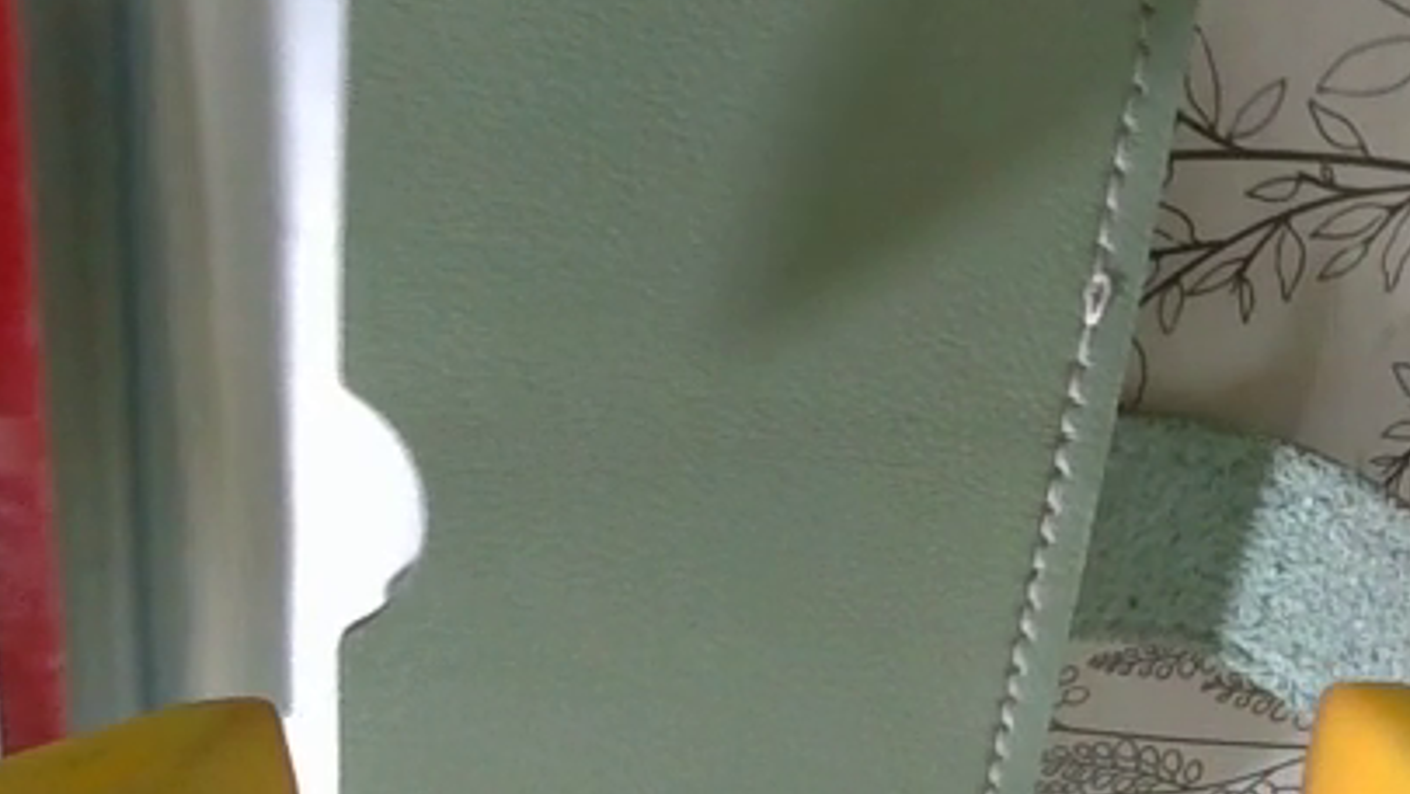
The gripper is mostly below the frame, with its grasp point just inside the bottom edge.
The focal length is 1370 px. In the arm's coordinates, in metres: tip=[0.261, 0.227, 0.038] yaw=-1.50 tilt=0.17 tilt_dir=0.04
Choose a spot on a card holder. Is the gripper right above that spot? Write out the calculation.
Card holder: at (708, 454)
Where the gripper would land: (799, 638)
Gap right in the picture ≈ -0.007 m
Gap up in the picture ≈ 0.017 m
Picture right, in the arm's axes = (cos(yaw), sin(yaw)) = (cos(-1.50), sin(-1.50)) = (0.071, -0.997)
Picture up, in the arm's axes = (-sin(yaw), cos(yaw)) = (0.997, 0.071)
Move = gap right × picture right + gap up × picture up = -0.007 × (0.071, -0.997) + 0.017 × (0.997, 0.071) = (0.016, 0.008) m
Target = tip + move = (0.261, 0.227) + (0.016, 0.008) = (0.277, 0.235) m
Length of the move = √(0.016² + 0.008²) = 0.018 m
Lined up (within 0.02 m)? 0.018 < 0.02, so yes
